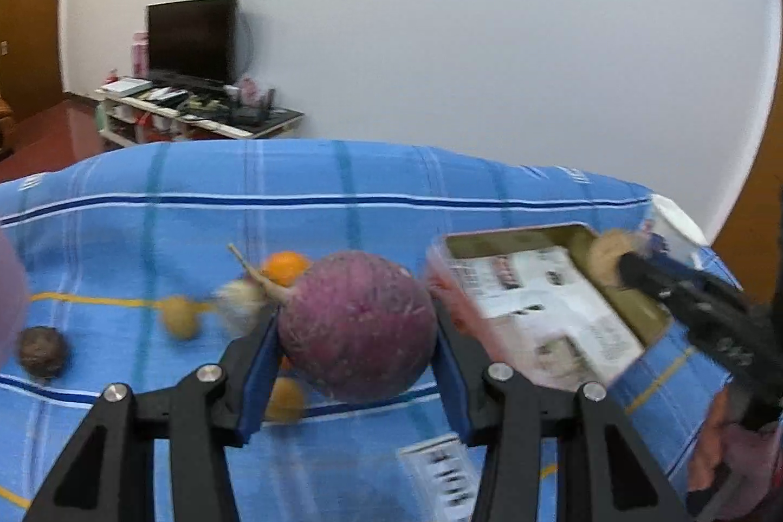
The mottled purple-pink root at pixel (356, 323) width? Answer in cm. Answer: 4.9
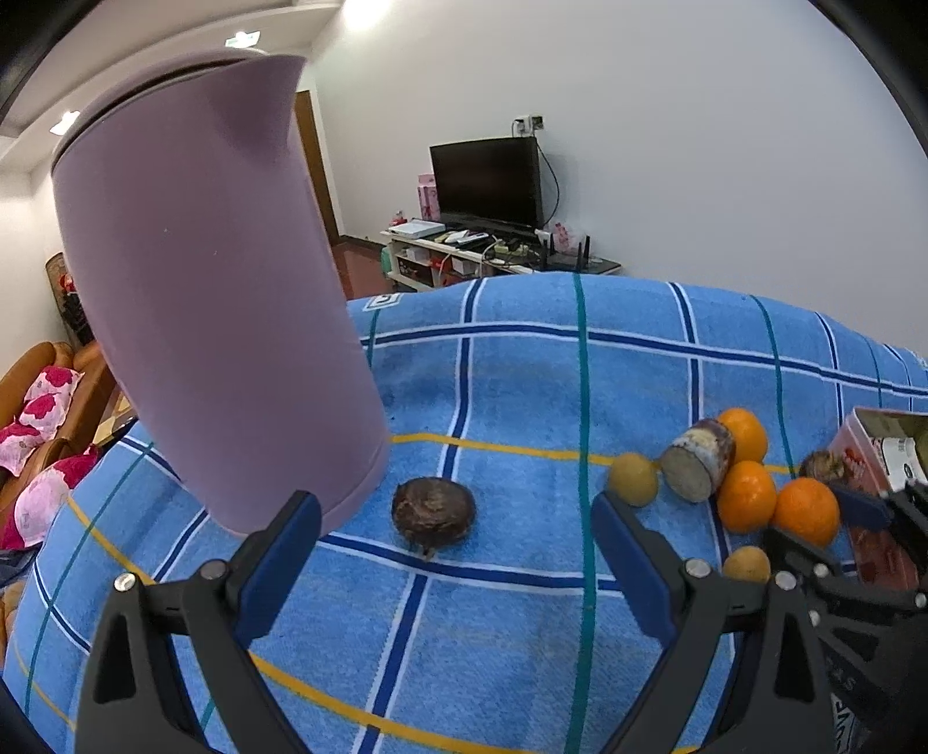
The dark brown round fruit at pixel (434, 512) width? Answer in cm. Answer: 4.0
